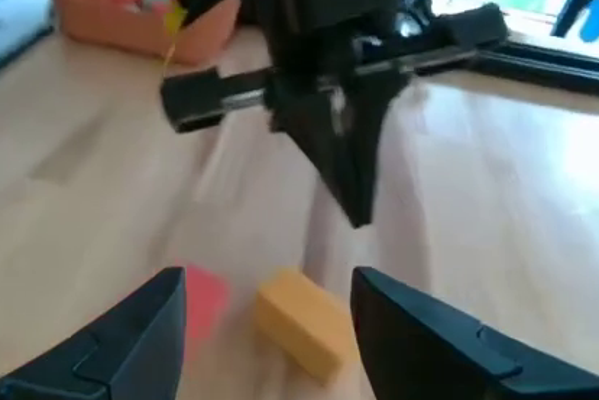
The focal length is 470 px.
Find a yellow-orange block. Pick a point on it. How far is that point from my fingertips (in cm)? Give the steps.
Where the fingertips would meet: pixel (277, 286), depth ~ 10.9 cm
Yellow-orange block: pixel (300, 313), depth ~ 25.4 cm
Forward = object depth - fingertip depth = 25.4 - 10.9 = 14.5 cm
Right of the fingertips ~ 2.6 cm
Down from the fingertips ~ 3.9 cm
Distance = sqrt(forward**2 + right**2 + down**2) = sqrt(14.5**2 + 2.6**2 + 3.9**2) = 15.2 cm
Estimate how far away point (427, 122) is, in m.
0.472
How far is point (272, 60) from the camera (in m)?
0.246
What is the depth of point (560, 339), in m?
0.295
